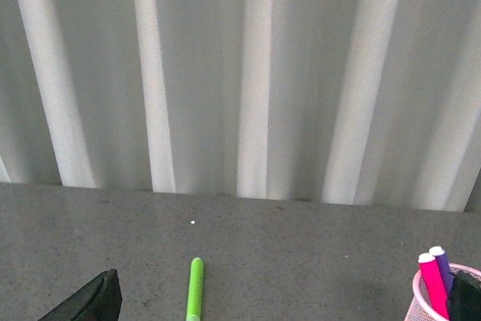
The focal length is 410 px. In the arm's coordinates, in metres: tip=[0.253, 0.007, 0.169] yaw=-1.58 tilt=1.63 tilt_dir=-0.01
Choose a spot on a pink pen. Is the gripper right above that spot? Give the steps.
Pink pen: pixel (430, 272)
Where the gripper would land: below the picture
Gap right in the picture ~ 0.166 m
Gap up in the picture ~ 0.221 m
Picture right, in the arm's axes = (cos(yaw), sin(yaw)) = (cos(-1.58), sin(-1.58)) = (-0.009, -1.000)
Picture up, in the arm's axes = (-sin(yaw), cos(yaw)) = (1.000, -0.009)
Move = gap right * picture right + gap up * picture up = 0.166 * (-0.009, -1.000) + 0.221 * (1.000, -0.009) = (0.220, -0.168) m
Goal = tip + move = (0.253, 0.007) + (0.220, -0.168) = (0.473, -0.161) m
Length of the move = sqrt(0.220**2 + (-0.168)**2) = 0.277 m
Lined up (within 0.02 m)? 0.277 >= 0.02, so no
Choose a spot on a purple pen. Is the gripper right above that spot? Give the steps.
Purple pen: pixel (439, 253)
Where the gripper would land: below the picture
Gap right in the picture ~ 0.176 m
Gap up in the picture ~ 0.232 m
Picture right, in the arm's axes = (cos(yaw), sin(yaw)) = (cos(-1.58), sin(-1.58)) = (-0.009, -1.000)
Picture up, in the arm's axes = (-sin(yaw), cos(yaw)) = (1.000, -0.009)
Move = gap right * picture right + gap up * picture up = 0.176 * (-0.009, -1.000) + 0.232 * (1.000, -0.009) = (0.230, -0.178) m
Goal = tip + move = (0.253, 0.007) + (0.230, -0.178) = (0.483, -0.171) m
Length of the move = sqrt(0.230**2 + (-0.178)**2) = 0.291 m
Lined up (within 0.02 m)? 0.291 >= 0.02, so no
